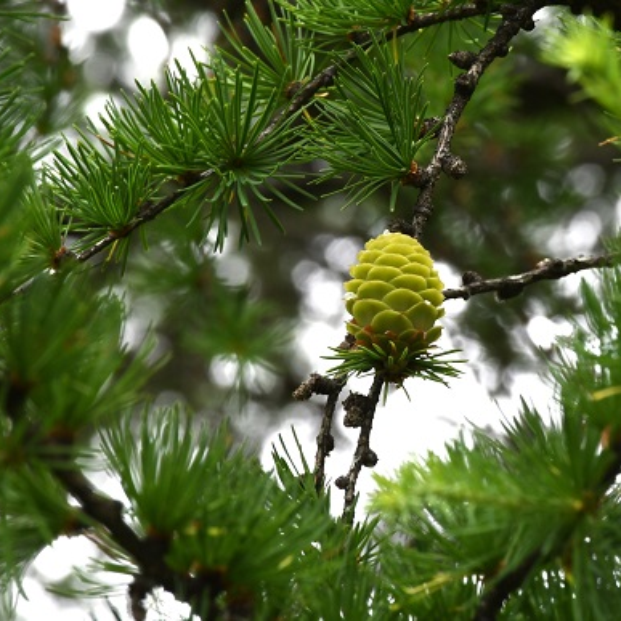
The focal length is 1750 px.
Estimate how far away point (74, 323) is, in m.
0.296
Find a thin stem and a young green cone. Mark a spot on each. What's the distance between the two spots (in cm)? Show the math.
Thin stem: pixel (549, 273), depth ≈ 40.3 cm
Young green cone: pixel (393, 310), depth ≈ 37.5 cm
Offset across the image ≈ 3.6 cm
Depth offset = 40.3 - 37.5 = 2.8 cm
Distance = sqrt(offset across the image^2 + depth offset^2) = sqrt(3.6^2 + 2.8^2) = 4.6 cm
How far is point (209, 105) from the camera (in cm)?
39.2
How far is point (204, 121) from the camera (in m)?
0.393
